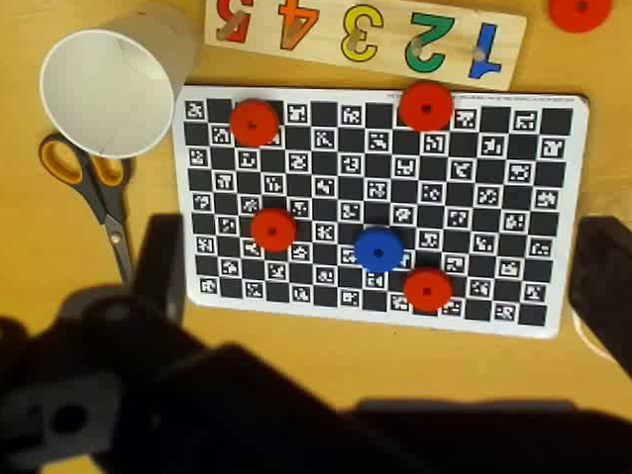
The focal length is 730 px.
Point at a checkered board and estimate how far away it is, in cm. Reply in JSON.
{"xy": [373, 192], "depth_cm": 55.3}
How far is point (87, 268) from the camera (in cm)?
67.1
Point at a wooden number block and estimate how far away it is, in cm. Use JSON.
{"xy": [390, 34], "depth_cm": 49.5}
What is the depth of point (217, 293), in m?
0.625
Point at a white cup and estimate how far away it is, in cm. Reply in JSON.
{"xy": [119, 83], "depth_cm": 52.5}
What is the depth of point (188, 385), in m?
0.091
